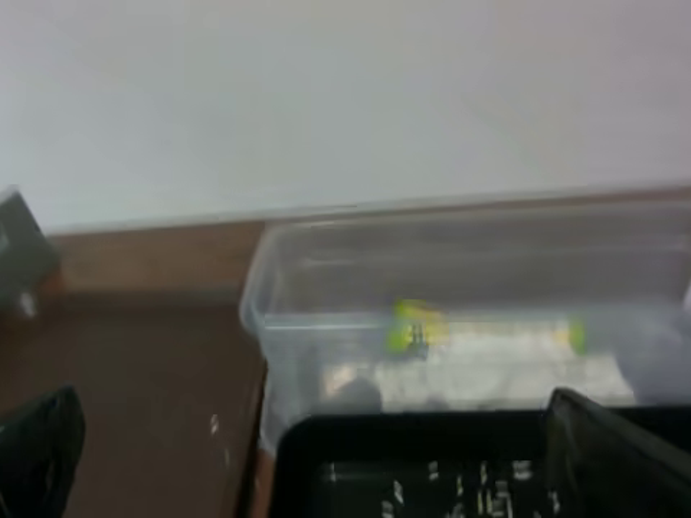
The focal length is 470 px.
nearest to cam (the point at (218, 180)|the black tray seen at (428, 461)):
The black tray seen at (428, 461)
the point at (480, 87) distance to camera:
561 mm
depth reading for the point at (524, 22):
529 mm
the point at (493, 202) depth (from camera):
624 mm
depth reading for the point at (517, 125):
585 mm
depth at the point at (572, 220):
353 mm
the point at (64, 433) distance from lens:
84 mm
